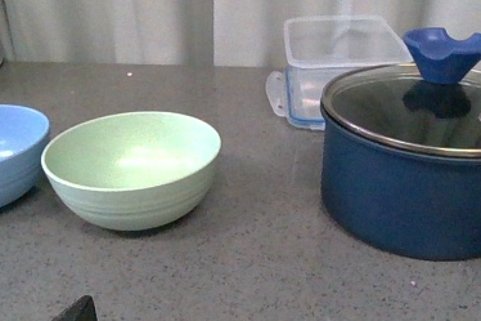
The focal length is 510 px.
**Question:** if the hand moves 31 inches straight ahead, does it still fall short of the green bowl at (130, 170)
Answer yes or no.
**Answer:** No

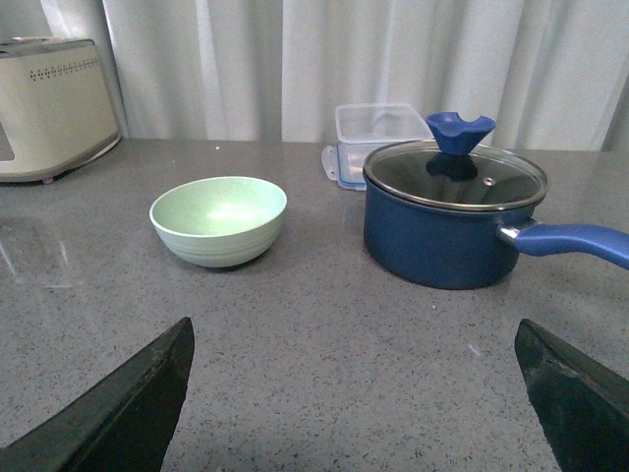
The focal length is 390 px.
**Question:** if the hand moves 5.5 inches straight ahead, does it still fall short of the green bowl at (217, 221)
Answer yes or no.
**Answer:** Yes

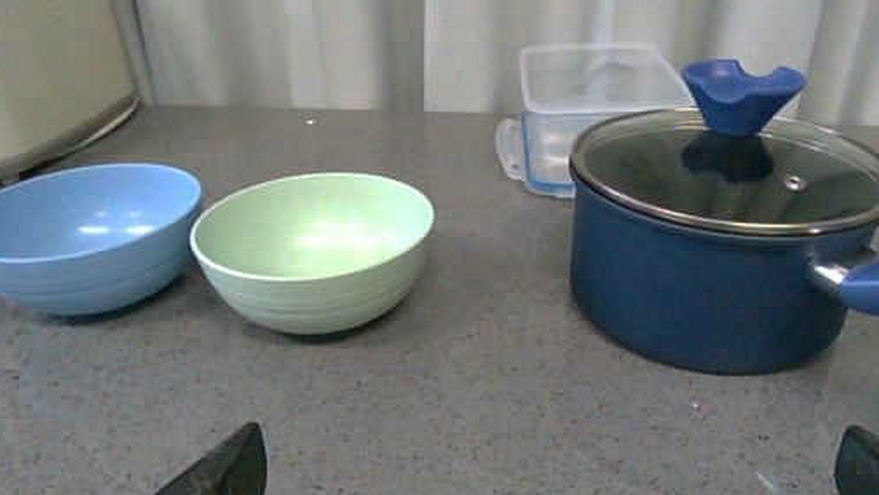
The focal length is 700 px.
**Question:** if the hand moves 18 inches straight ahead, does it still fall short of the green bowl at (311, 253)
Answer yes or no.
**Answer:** No

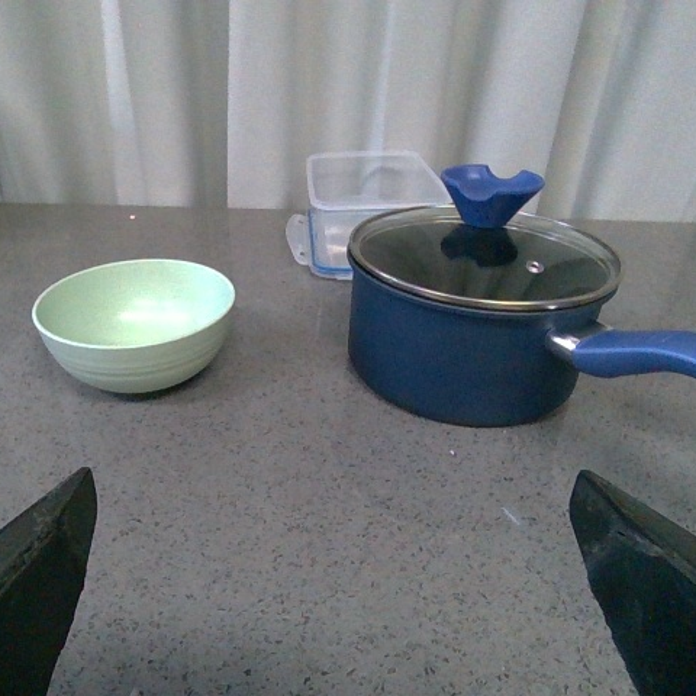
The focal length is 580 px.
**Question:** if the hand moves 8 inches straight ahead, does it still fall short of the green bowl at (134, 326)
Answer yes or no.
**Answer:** Yes

